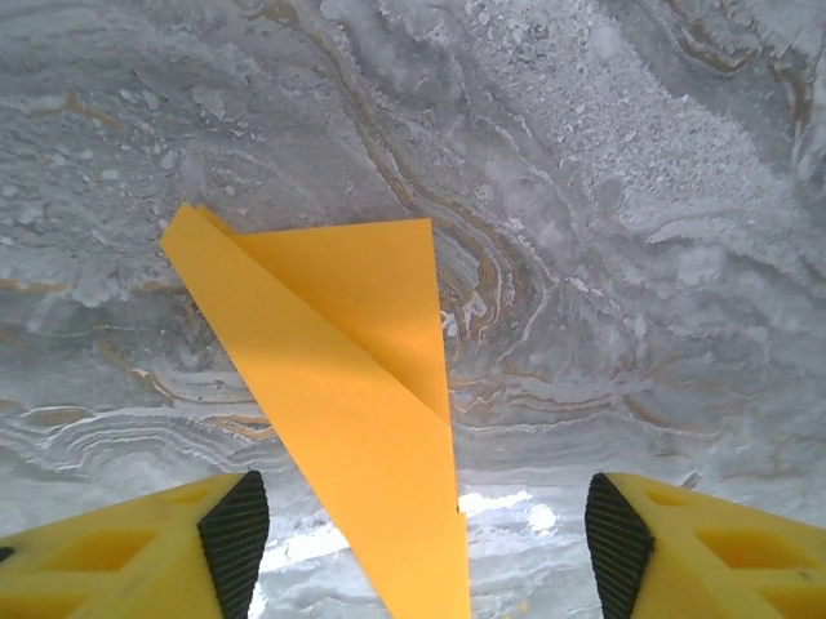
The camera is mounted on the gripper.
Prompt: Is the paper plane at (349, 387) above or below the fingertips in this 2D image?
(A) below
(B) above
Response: B

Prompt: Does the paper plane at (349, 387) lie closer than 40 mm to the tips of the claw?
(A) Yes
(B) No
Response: B

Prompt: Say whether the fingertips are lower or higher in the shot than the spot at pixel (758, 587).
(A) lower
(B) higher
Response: B

